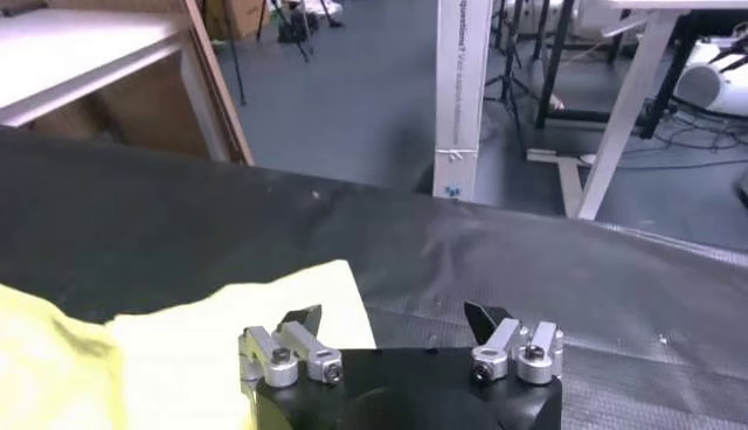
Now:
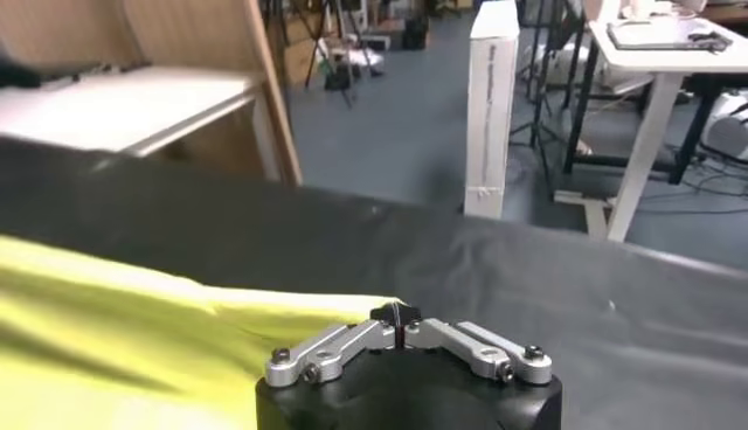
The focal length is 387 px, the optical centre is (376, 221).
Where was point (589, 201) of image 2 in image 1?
[563, 159]
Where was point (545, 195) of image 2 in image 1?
[517, 154]
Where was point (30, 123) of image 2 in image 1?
out of view
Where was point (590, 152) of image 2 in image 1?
[562, 106]
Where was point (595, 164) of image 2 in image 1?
[568, 119]
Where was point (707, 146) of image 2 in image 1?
[677, 98]
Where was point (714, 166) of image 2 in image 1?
[685, 118]
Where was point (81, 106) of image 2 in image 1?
out of view
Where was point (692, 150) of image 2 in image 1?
[666, 102]
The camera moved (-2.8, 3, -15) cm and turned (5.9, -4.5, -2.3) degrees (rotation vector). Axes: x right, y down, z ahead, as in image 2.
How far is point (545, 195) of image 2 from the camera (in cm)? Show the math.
Same point in image 1: (517, 154)
Lens distortion: small
Without the rotation = (517, 154) rotated by (-5.9, 4.5, 2.3) degrees = (552, 199)
Parallax in x = 552 - 545 = 7 px, too small to triangulate
Estimated depth ≈ 195.6 cm
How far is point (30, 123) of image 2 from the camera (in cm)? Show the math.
Same point in image 1: out of view, so can't triangulate
Estimated depth ≈ 93.0 cm
